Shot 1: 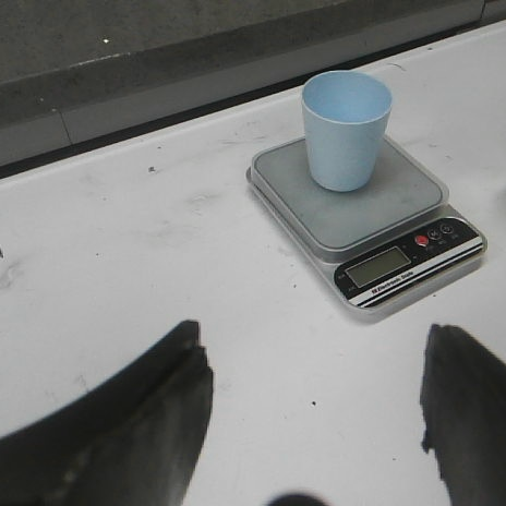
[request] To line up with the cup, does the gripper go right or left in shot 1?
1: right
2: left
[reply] 1
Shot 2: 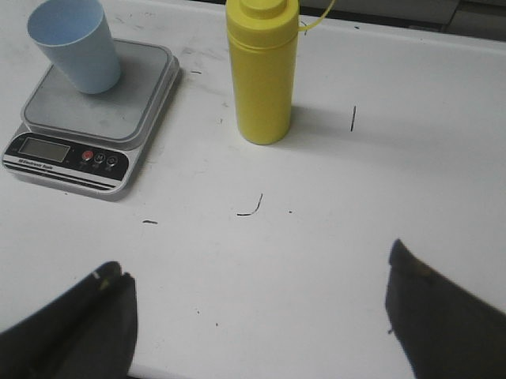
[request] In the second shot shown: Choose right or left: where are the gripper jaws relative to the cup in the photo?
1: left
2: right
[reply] 2
